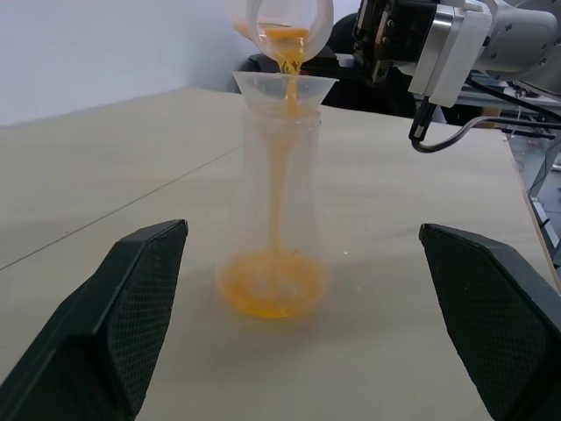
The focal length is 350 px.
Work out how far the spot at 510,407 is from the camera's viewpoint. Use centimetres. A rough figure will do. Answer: Approximately 6 centimetres.
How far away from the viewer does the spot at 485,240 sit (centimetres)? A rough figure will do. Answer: Looks like 8 centimetres.
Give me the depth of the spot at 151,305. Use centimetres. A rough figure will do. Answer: 7 centimetres or so.
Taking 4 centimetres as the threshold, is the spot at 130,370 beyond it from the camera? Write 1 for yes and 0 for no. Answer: 1
